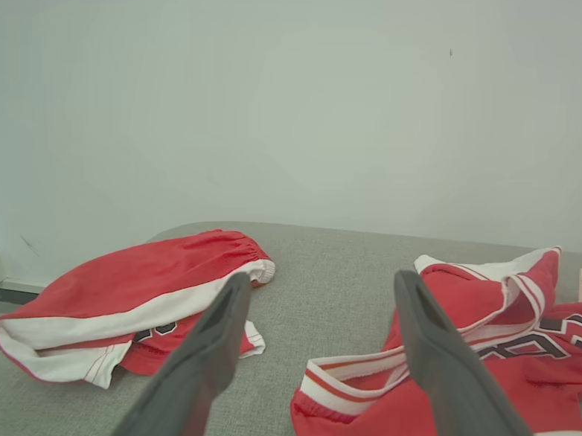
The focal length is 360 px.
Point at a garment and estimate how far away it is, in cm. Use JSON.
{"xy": [114, 315], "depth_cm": 27.0}
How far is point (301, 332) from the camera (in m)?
0.300
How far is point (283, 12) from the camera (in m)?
0.542
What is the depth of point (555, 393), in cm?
23.3
